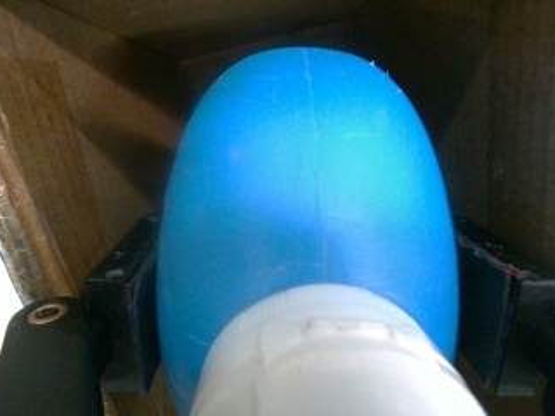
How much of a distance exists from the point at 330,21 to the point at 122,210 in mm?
150

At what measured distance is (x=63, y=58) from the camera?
0.083 m

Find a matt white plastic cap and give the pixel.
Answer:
[332,359]

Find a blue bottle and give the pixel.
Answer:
[306,198]

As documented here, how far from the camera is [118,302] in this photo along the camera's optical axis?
66 mm

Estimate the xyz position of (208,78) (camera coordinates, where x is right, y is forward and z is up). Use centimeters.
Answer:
(-3.8, 20.5, 7.1)

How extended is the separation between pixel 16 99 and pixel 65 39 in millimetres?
27

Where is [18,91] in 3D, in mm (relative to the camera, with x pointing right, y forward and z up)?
(-47, 67, 21)

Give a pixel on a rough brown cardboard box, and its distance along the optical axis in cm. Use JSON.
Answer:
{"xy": [28, 165], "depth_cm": 6.7}

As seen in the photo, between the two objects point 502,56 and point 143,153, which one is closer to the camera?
point 502,56

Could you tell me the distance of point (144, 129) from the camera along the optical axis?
130 mm

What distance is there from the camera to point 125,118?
0.114 meters

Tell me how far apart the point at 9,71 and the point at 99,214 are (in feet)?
0.099

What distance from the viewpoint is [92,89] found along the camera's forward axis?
0.096 m

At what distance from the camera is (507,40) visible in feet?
0.271

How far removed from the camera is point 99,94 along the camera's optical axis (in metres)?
0.099

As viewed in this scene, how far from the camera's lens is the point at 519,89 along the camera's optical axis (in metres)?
0.081

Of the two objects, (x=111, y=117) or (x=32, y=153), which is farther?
(x=111, y=117)

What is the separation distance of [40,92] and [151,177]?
2.08 inches
